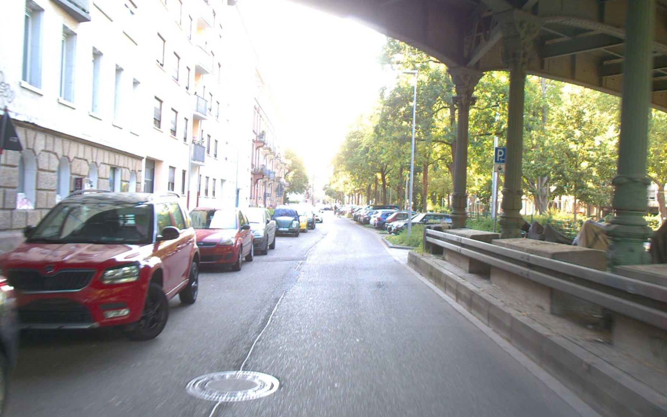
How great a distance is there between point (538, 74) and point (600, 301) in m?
11.7

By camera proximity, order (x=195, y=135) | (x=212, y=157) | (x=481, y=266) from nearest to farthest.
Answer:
1. (x=481, y=266)
2. (x=195, y=135)
3. (x=212, y=157)

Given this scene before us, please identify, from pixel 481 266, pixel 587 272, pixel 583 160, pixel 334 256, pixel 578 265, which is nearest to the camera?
pixel 587 272

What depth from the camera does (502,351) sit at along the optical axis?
21.6ft

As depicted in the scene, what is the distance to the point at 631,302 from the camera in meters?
5.05

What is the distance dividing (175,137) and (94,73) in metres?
11.6

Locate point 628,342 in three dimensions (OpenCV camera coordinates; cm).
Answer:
(257, 111, 517)

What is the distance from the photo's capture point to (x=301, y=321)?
26.4 ft

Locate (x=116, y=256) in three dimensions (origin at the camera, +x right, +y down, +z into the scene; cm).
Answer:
(-235, 49, 646)

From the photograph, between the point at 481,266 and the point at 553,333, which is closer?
the point at 553,333

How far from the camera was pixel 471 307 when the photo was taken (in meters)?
8.99

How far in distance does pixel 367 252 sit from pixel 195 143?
17.6 meters

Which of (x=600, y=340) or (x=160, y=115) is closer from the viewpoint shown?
(x=600, y=340)

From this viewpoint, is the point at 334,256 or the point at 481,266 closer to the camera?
the point at 481,266

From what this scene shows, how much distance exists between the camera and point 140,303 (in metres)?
6.27

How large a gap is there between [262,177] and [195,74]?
36228 millimetres

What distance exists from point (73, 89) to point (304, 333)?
13037mm

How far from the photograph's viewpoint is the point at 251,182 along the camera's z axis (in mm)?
68656

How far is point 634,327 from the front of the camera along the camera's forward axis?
509 cm

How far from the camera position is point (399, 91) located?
28168mm

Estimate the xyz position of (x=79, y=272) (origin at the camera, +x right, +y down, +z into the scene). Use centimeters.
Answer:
(-258, 62, 605)

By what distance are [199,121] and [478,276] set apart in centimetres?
2848

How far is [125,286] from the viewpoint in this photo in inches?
249
